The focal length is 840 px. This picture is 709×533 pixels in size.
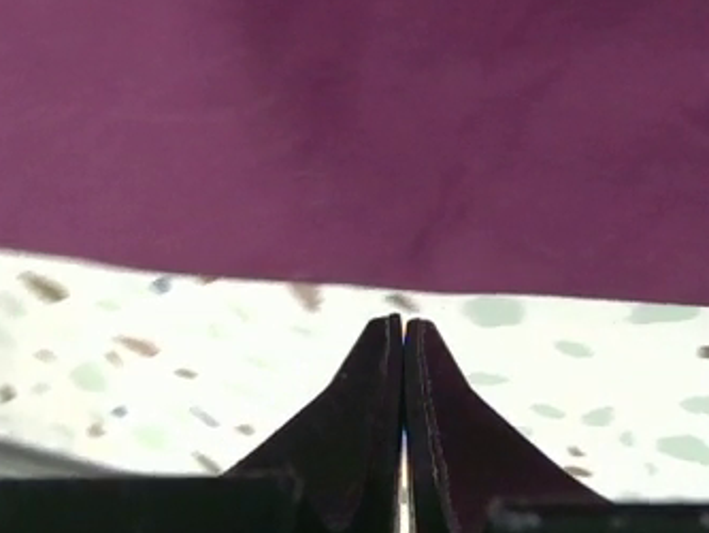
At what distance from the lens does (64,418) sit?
43.4 centimetres

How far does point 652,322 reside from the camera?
23.5 centimetres

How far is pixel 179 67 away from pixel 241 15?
2.1cm

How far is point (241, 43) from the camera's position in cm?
18.3

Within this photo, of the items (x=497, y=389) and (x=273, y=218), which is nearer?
(x=273, y=218)

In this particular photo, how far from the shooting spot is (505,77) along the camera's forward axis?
0.602 feet

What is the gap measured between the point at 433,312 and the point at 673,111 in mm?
112

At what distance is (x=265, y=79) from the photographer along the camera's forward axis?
18.8 cm

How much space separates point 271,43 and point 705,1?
0.090m

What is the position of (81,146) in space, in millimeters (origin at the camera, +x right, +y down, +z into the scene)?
(-69, -31, 217)

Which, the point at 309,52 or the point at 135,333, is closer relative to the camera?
the point at 309,52

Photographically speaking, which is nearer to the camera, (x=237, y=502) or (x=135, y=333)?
(x=237, y=502)

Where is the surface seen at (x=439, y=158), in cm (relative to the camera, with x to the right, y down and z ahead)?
(2.0, -2.6, 19.9)

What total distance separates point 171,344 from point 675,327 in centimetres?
19.8

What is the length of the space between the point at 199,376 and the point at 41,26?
0.608 feet

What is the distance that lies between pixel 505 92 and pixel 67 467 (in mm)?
382

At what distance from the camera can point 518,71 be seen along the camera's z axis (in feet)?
0.598

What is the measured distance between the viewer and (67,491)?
0.035 meters

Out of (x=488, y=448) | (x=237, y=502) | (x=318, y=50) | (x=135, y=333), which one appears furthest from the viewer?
(x=135, y=333)

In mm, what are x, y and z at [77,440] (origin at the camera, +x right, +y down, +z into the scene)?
(-143, 90, 447)

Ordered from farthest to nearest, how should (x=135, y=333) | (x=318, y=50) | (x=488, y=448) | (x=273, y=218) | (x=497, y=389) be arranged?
(x=135, y=333) > (x=497, y=389) > (x=273, y=218) > (x=318, y=50) > (x=488, y=448)

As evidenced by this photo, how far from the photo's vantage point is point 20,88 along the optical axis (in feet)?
0.695

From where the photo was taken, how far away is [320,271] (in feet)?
0.732
